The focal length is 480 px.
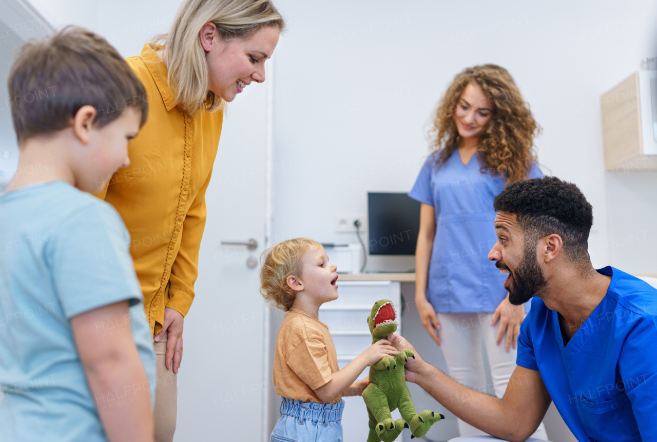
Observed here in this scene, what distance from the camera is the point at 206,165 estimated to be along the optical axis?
1127 mm

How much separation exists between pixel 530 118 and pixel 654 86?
97cm

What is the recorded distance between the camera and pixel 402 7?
9.16ft

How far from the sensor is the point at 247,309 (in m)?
2.26

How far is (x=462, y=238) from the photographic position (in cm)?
182

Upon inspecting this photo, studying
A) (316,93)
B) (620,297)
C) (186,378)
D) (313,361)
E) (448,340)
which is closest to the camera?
(620,297)

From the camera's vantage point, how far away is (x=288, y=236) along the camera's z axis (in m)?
2.63

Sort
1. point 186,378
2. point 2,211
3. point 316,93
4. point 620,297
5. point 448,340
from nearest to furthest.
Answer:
point 2,211 → point 620,297 → point 448,340 → point 186,378 → point 316,93

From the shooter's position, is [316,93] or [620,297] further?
[316,93]

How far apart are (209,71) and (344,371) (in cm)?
78

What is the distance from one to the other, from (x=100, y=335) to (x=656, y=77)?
2.74m

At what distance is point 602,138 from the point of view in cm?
267

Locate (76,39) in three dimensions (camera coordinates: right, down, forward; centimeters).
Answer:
(-31, -22, 59)

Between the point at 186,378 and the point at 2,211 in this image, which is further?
the point at 186,378

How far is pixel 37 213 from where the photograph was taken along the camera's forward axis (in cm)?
53

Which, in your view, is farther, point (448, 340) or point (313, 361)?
point (448, 340)

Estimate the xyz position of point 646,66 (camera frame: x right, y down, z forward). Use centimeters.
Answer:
(161, -78, 240)

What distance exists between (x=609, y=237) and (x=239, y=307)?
203 cm

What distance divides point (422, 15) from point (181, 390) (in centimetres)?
242

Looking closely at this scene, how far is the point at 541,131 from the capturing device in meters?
2.63

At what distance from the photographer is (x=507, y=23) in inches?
110

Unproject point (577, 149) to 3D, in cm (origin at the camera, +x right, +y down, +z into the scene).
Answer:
(140, -40, 268)

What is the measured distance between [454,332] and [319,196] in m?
1.17
